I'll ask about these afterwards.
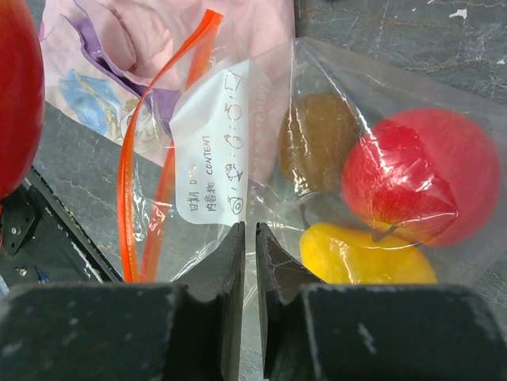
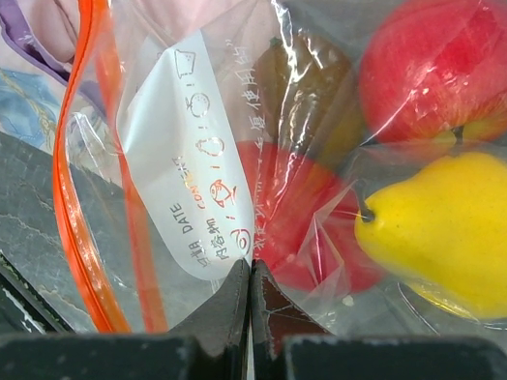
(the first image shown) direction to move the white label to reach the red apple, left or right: right
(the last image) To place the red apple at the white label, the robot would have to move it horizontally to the left in the image.
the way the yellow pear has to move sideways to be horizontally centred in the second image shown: left.
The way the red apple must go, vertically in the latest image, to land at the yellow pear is down.
